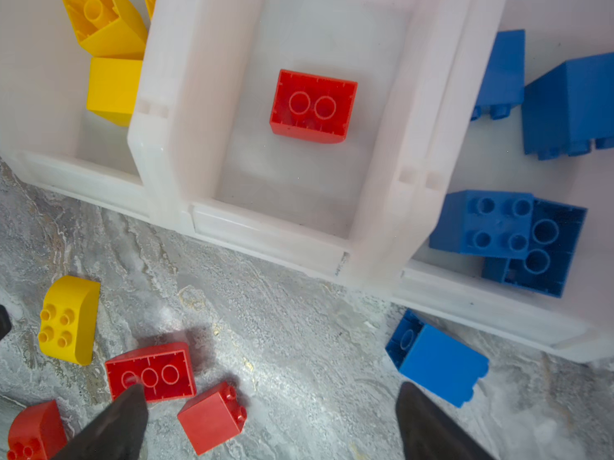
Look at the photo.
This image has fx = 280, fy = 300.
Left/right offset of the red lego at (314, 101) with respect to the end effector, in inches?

Something like 1.3 inches to the right.

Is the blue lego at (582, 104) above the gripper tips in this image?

Yes.

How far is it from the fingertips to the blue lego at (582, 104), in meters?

The fingertips are 0.202 meters from the blue lego at (582, 104).

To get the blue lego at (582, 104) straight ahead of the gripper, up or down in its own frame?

For pointing at the blue lego at (582, 104), the required vertical shift in the tool frame is up.

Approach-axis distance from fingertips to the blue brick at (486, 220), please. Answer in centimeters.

7.0 centimeters.

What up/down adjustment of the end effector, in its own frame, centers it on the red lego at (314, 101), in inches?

The up/down offset of the red lego at (314, 101) from the tool axis, in the gripper's frame, is 3.2 inches up.

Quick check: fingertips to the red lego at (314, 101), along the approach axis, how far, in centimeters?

13.5 centimeters more.

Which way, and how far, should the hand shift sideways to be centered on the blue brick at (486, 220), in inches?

Estimate: 4.5 inches to the right.

